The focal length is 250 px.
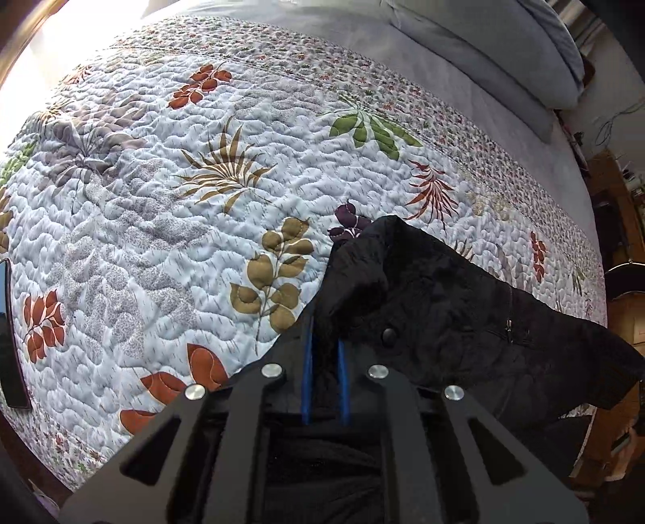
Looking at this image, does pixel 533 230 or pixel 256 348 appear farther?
pixel 533 230

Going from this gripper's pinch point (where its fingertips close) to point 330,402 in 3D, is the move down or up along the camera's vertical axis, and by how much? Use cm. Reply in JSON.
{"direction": "down", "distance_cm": 3.2}

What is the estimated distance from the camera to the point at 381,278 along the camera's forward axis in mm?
120

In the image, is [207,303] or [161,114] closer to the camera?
[207,303]

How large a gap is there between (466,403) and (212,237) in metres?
0.173

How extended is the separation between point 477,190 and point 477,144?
4.77 inches

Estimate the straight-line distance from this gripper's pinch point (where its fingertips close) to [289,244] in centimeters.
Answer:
7.6

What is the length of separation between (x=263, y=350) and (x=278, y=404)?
0.093 metres

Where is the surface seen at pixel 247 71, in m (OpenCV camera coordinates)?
(-0.090, -0.229, 0.216)

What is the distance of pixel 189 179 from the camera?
168 millimetres

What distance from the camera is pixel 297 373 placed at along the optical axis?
0.254 feet

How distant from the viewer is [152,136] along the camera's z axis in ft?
0.531

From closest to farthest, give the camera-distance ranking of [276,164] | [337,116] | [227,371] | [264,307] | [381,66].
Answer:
[227,371] < [264,307] < [276,164] < [337,116] < [381,66]

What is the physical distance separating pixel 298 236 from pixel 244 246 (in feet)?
0.137

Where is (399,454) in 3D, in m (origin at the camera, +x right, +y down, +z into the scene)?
(0.018, 0.045, 0.044)

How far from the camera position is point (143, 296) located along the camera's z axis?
134 millimetres

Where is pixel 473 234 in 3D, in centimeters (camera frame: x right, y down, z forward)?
(18.3, -3.7, 26.2)

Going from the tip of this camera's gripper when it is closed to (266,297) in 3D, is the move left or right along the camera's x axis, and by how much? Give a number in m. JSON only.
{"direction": "left", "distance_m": 0.039}

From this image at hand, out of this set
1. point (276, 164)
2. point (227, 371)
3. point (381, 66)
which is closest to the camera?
point (227, 371)

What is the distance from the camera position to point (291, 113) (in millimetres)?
216

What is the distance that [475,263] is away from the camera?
24.9cm

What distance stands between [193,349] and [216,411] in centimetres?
9.2

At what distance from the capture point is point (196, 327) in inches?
5.61

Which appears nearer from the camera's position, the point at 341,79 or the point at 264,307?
the point at 264,307

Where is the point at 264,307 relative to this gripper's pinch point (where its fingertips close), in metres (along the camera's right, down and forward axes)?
(-0.040, -0.006, 0.032)

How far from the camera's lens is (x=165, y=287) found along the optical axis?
5.63 inches

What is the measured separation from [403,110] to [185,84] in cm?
27.9
